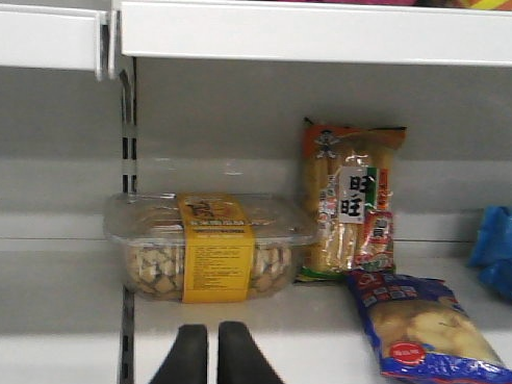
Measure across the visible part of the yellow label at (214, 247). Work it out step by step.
Physical size ≈ 7.2 cm
Endpoints: (186, 249), (254, 245)
Size in pixels = √((254 − 186)² + (249 − 245)²) = 68 px
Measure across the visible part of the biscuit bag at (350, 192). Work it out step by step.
Physical size ≈ 17.6 cm
Endpoints: (347, 270), (354, 128)
Size in pixels = √((354 − 347)² + (270 − 128)²) = 142 px
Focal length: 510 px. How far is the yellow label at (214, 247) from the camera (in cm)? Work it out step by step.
Distance from the camera = focal length × physical size ÷ size in pixels = 510 × 7.2 ÷ 68 = 54.0 cm
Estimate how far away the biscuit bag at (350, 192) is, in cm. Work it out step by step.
Distance from the camera = focal length × physical size ÷ size in pixels = 510 × 17.6 ÷ 142 = 63.2 cm
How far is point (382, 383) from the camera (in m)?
0.467
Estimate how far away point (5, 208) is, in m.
0.661
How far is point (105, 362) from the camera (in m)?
0.477
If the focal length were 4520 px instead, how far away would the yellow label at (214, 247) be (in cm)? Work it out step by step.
Distance from the camera = focal length × physical size ÷ size in pixels = 4520 × 7.2 ÷ 68 = 478.6 cm
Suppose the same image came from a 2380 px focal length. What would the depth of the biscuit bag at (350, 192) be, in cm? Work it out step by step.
Distance from the camera = focal length × physical size ÷ size in pixels = 2380 × 17.6 ÷ 142 = 295.0 cm
